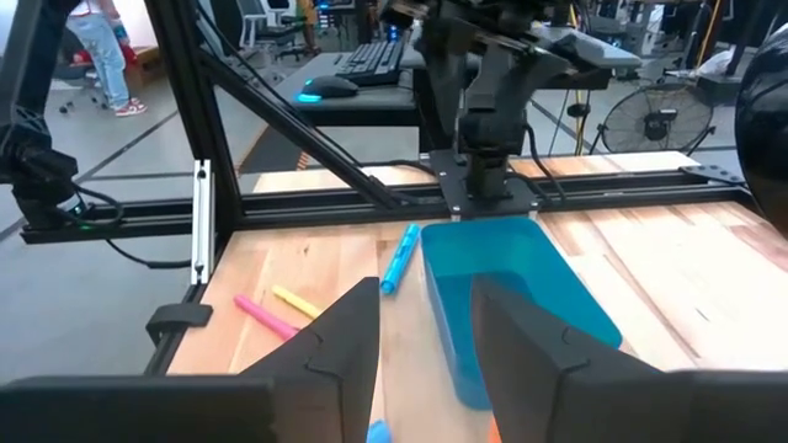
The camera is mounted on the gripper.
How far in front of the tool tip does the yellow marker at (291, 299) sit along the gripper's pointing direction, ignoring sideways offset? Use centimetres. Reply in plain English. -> The remaining forward travel before the fingers are even with the yellow marker at (291, 299) is 27.5 cm.
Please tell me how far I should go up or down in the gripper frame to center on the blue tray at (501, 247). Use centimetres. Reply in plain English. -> The up/down move of the end effector in its own frame that lines it up with the blue tray at (501, 247) is 12.6 cm down.
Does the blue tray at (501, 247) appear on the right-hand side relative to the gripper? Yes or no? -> Yes
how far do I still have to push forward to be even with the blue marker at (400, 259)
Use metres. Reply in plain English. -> Along the gripper's pointing direction, the blue marker at (400, 259) lies ahead of the fingertips by 0.327 m.
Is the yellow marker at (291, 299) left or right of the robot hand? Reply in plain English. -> The lateral correction needed for the yellow marker at (291, 299) is to the left.
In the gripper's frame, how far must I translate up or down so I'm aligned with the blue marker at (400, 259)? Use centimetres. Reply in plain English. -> The TCP, moving up or down in gripper coordinates to center on the blue marker at (400, 259), needs to go 14.6 cm down.
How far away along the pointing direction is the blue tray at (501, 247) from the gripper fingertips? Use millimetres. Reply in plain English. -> Along where the gripper points, the separation between its tips and the blue tray at (501, 247) is 314 mm.
